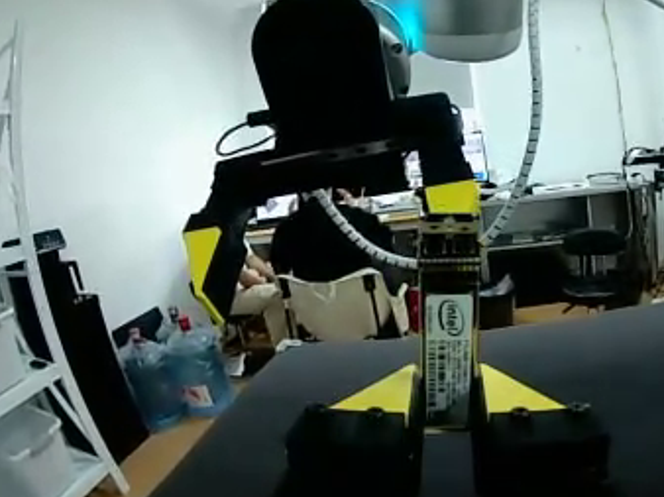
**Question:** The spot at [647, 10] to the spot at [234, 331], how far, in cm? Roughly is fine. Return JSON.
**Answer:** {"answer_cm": 371}

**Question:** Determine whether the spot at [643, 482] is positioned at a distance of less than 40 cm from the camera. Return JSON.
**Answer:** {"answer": true}

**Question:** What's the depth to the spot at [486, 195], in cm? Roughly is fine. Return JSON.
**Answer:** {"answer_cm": 243}

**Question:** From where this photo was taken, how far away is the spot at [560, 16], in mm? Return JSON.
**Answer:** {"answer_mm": 2317}

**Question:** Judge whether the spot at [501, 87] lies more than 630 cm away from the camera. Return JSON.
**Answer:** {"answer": false}

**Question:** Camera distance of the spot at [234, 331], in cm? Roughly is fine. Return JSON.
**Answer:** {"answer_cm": 256}

